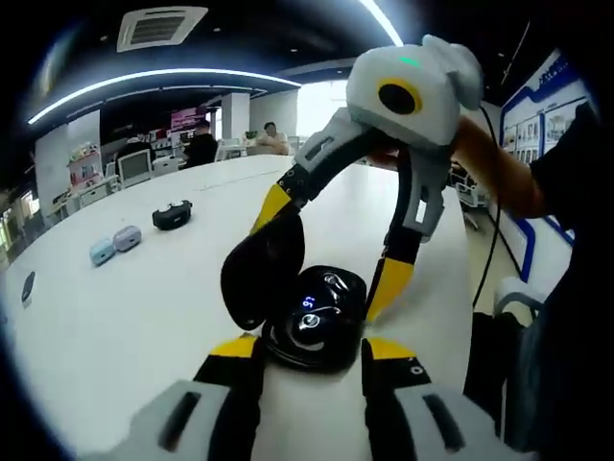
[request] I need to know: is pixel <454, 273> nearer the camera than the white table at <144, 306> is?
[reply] no
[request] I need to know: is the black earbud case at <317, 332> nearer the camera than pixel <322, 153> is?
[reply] yes
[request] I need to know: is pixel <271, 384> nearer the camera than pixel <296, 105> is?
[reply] yes
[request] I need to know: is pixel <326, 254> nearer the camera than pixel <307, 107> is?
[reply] yes
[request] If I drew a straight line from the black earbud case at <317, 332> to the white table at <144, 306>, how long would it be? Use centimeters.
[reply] 15.6 cm
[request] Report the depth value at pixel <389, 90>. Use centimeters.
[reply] 8.6 cm
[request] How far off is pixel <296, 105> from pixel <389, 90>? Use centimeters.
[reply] 604.9 cm
